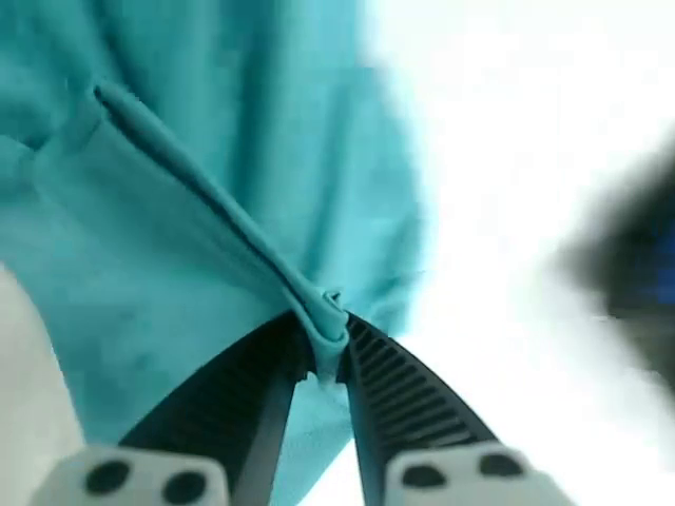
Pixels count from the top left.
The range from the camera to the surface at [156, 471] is 72 millimeters.
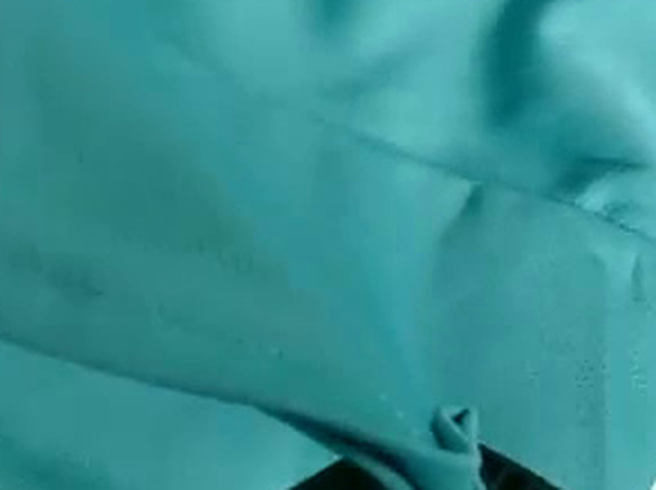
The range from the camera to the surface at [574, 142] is 202 millimeters.
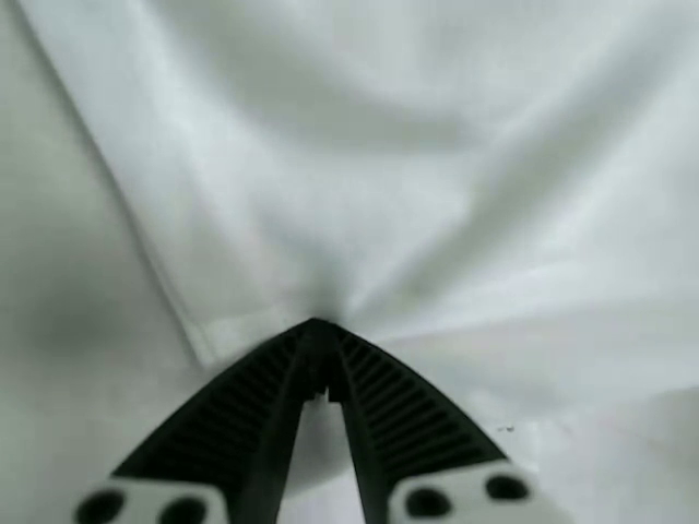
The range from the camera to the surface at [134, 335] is 117 millimeters.
